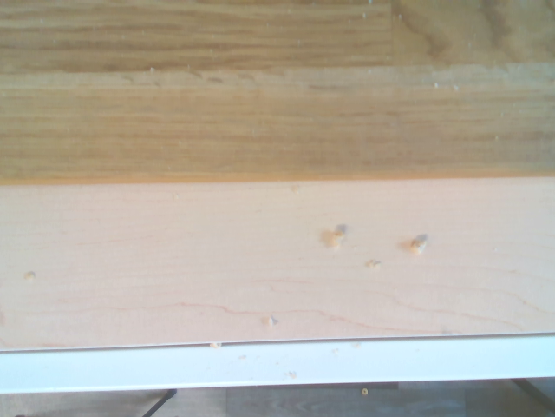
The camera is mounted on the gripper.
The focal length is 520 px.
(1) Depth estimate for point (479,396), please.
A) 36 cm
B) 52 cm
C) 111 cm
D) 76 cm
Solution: D
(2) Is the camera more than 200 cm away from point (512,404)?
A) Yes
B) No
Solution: B
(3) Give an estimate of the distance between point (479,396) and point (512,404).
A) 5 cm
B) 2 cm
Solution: A
